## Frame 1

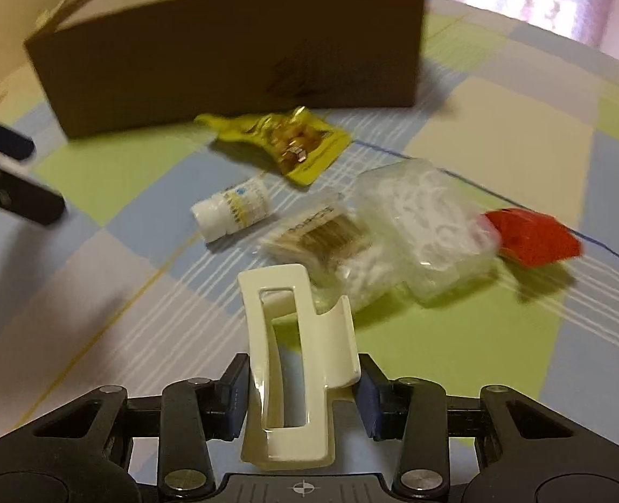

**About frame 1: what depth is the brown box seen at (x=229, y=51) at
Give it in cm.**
28.5 cm.

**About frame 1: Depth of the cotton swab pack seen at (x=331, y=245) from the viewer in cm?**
20.2 cm.

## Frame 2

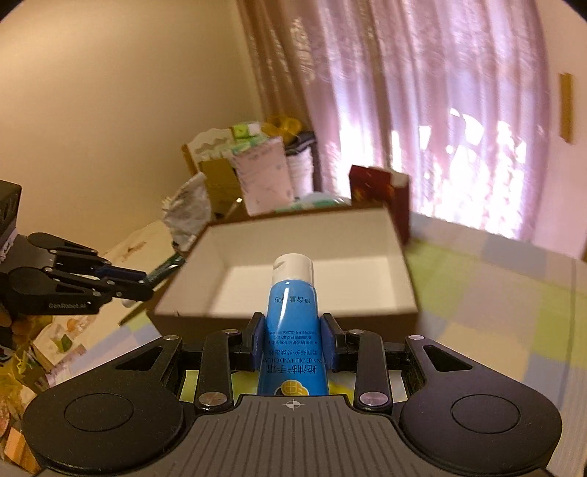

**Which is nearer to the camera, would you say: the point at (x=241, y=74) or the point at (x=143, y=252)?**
The point at (x=143, y=252).

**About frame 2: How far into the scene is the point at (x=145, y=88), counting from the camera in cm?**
130.6 cm.

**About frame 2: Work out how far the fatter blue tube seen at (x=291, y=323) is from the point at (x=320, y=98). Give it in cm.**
169.2 cm.

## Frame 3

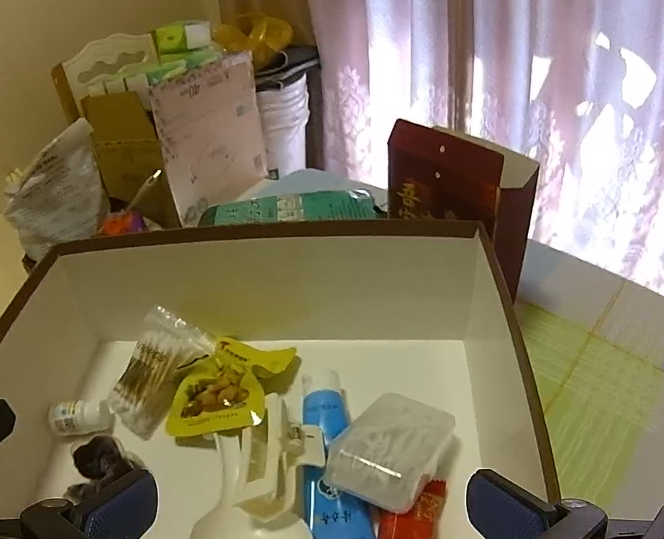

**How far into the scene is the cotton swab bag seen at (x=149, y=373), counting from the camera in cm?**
34.6 cm.

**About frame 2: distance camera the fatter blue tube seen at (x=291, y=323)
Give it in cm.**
12.7 cm.

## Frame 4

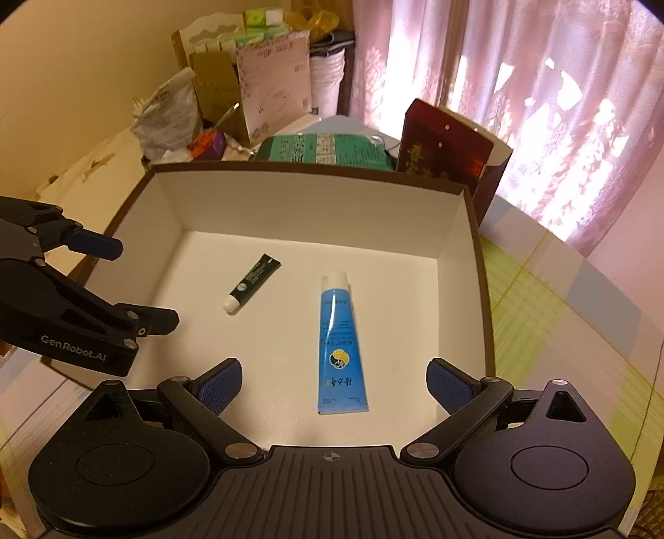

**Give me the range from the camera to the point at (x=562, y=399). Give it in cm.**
7.0 cm.

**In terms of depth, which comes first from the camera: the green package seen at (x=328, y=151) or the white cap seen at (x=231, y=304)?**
The white cap.

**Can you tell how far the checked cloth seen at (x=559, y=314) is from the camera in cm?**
31.0 cm.

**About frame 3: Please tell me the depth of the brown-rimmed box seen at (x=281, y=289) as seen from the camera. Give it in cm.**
37.7 cm.

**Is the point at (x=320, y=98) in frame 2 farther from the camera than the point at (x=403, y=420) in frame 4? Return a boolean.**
True

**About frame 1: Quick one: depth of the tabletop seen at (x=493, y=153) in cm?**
29.2 cm.

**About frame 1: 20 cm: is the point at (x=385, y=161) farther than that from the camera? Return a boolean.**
True

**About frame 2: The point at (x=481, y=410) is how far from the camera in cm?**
4.4 cm.

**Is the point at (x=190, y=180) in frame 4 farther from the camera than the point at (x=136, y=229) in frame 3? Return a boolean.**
False

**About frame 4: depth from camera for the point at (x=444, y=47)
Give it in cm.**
89.1 cm.

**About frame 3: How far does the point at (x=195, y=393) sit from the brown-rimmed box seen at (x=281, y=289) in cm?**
10.4 cm.

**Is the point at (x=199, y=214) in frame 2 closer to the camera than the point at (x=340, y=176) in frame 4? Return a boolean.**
False

